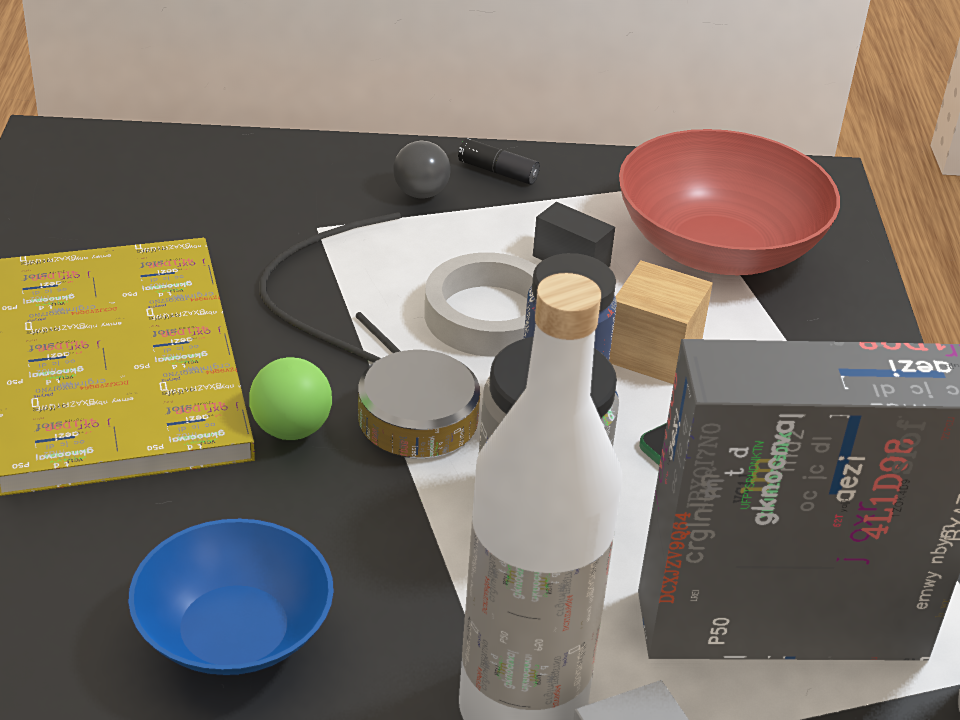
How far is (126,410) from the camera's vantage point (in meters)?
1.092

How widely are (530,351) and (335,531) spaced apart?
176mm

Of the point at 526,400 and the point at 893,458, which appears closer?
the point at 526,400

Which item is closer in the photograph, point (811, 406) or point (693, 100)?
point (811, 406)

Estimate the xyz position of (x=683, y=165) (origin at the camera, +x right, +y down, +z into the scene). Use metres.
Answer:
(0.174, -0.166, 1.355)

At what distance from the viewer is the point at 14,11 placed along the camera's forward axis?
9.702 ft

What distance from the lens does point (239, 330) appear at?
3.925ft

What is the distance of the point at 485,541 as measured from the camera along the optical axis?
82.2 centimetres

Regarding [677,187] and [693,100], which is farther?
[693,100]

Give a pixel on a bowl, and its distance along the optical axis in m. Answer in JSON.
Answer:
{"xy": [231, 595], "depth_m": 0.984}

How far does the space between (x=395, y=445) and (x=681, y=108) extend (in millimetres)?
609

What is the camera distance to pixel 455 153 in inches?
55.51

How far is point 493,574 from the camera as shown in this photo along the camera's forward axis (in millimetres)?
829

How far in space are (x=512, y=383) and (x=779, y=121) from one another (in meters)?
0.688

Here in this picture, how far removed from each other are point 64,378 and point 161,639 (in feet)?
0.837

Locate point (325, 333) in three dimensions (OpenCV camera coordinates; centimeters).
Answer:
(-11.6, -2.0, 119.1)

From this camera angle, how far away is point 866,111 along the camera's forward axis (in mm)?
2842

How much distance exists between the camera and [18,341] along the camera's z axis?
3.752 ft

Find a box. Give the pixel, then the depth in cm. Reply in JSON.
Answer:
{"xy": [805, 502], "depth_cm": 88.8}
